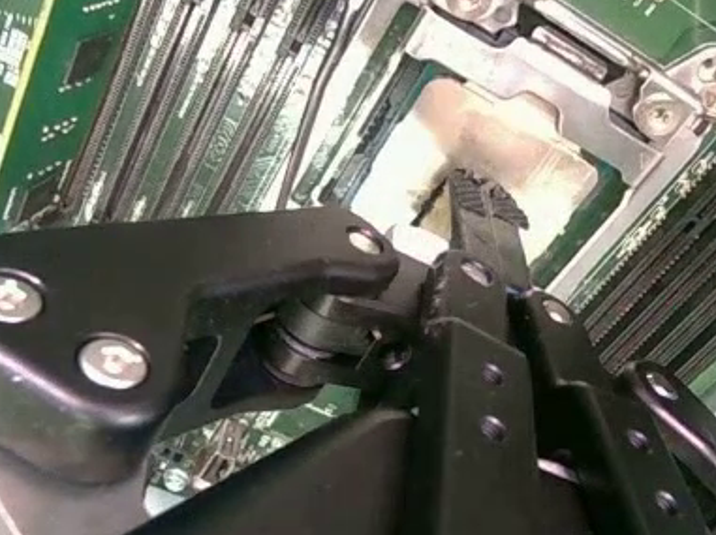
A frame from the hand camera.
d(the surface at 179,534, the surface at 583,198) (cm):
12.1
the surface at 583,198 distance to camera (cm):
15.8
the surface at 265,250 ↔ the surface at 607,256 distance (cm):
10.2
the surface at 591,427 depth (cm):
9.2
camera depth of the surface at 607,256 (cm):
17.2
the surface at 265,250 compared to the surface at 179,534, nearer:
surface at 179,534
